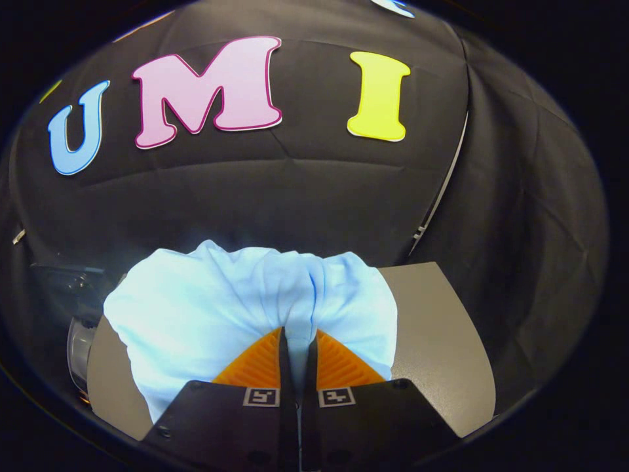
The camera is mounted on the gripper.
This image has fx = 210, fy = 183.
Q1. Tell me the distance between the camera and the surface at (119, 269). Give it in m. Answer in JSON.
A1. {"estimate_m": 0.539}

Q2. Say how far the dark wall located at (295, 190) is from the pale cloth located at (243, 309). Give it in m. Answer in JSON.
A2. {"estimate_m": 0.407}

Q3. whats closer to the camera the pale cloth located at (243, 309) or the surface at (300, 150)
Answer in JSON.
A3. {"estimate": "pale cloth located at (243, 309)"}

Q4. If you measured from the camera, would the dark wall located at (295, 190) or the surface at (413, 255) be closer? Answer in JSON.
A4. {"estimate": "dark wall located at (295, 190)"}

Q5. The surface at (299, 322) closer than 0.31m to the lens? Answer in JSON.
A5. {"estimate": true}

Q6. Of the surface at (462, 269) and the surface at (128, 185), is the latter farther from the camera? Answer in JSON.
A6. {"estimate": false}

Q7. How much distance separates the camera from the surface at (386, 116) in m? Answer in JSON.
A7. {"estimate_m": 0.411}

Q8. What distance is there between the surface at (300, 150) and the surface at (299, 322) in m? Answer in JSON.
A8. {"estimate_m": 0.419}

